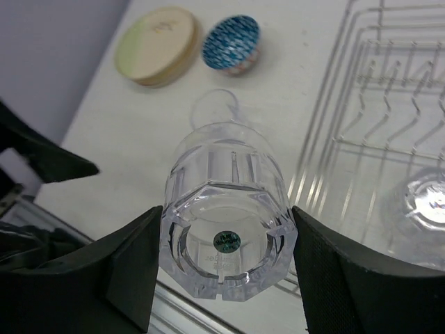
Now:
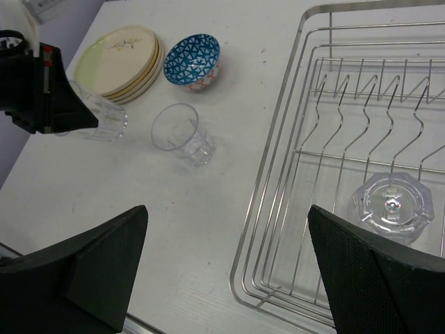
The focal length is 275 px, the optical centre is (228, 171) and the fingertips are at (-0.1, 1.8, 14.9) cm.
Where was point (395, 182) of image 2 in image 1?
[443, 178]
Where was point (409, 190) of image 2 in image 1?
out of view
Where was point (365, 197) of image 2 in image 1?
[409, 192]
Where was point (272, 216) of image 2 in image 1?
[310, 202]
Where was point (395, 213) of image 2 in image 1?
[442, 211]
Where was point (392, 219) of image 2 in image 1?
[438, 217]
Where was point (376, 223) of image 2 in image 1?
[421, 219]
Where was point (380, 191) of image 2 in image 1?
[426, 187]
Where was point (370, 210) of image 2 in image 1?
[414, 206]
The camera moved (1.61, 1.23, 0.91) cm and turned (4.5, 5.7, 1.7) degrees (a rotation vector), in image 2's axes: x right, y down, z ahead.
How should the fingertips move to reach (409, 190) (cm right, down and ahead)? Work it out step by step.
Same point in image 1: out of view, so can't triangulate
Depth ≈ 25.5 cm
Right of the camera ≈ 17.1 cm
Down from the camera ≈ 1.8 cm
Offset = (right, down, depth) - fingertips = (17.1, 1.8, 25.5) - (-0.1, 1.8, 14.9) = (17.2, 0.0, 10.6) cm
Between the fingers? no
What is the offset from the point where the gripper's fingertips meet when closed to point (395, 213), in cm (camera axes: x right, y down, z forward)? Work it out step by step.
Same point in image 1: (442, 211)
Lens distortion: small
Corrected for the turn = (442, 211) rotated by (-4.5, -5.7, -1.7) degrees = (405, 224)
Parallax in y = 224 - 213 = 11 px
Pixels from centre = 224 - 171 = 53 px
Depth = (focal length × move down - pixels from centre × move ahead) / parallax = (275 × 1.23 - 53 × 0.91) / 11 = (338.25 - 48.23) / 11 = 290.02 / 11 = 26.4 cm
Right of the camera ≈ 16.4 cm
Down from the camera ≈ 4.1 cm
Offset = (right, down, depth) - fingertips = (16.4, 4.1, 26.4) - (-0.1, 1.8, 14.9) = (16.5, 2.3, 11.5) cm
Between the fingers? no
